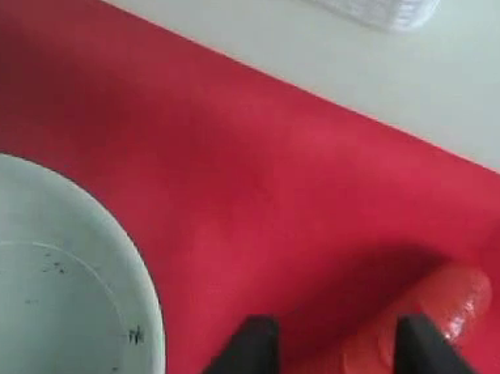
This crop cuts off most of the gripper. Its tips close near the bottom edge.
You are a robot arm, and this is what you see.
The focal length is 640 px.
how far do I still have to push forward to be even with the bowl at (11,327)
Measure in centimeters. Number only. 10.2
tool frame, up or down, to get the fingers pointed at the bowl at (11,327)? down
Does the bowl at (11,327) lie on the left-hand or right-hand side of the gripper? left
